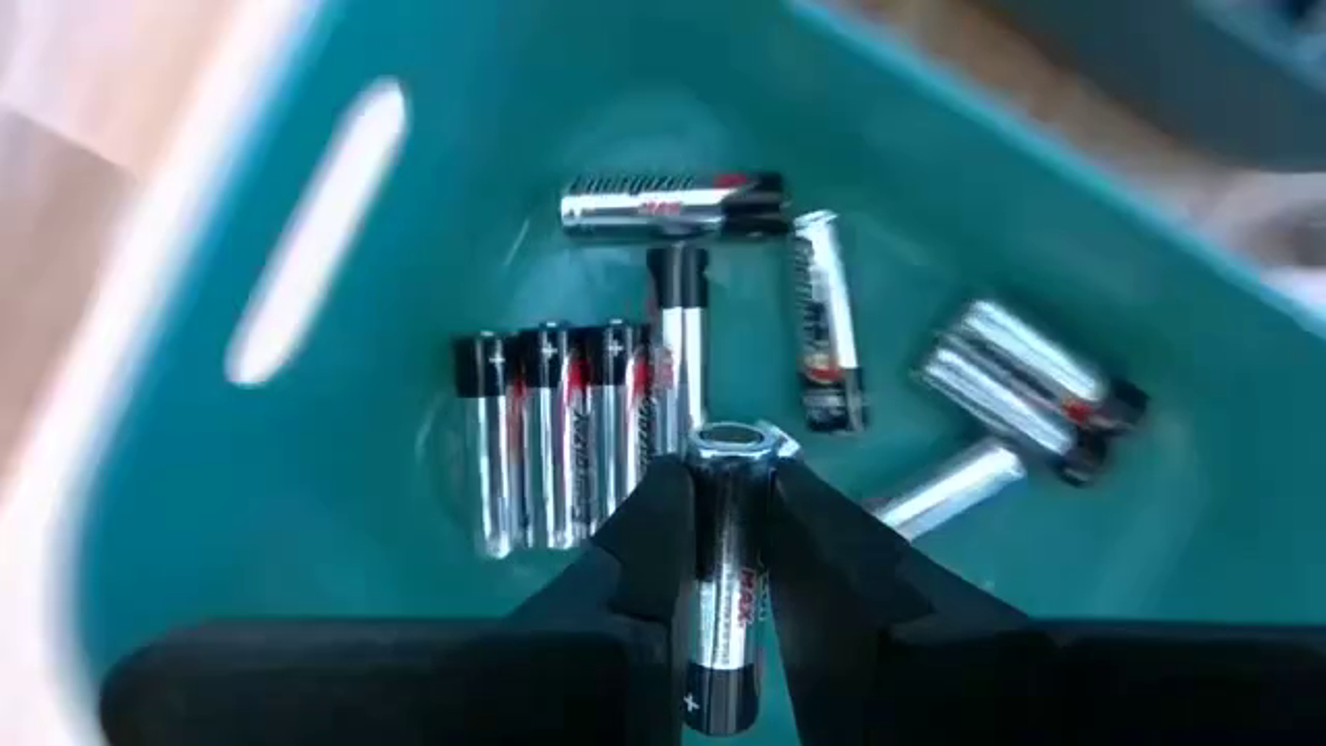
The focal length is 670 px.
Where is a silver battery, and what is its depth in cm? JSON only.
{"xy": [983, 469], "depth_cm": 15.5}
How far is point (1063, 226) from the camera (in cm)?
12.3
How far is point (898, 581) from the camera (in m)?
0.07
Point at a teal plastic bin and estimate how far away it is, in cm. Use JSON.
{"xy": [659, 79], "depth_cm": 13.5}
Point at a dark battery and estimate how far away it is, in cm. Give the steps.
Position in the image: (647, 206)
Endpoints: (560, 208), (783, 204)
Apparent size = √((783 - 560)² + (208 - 204)²) = 223 px
Physical size ≈ 4.9 cm
Distance = focal length × physical size / apparent size = 670 × 4.9 / 223 = 14.7 cm
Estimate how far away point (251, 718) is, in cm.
3.7
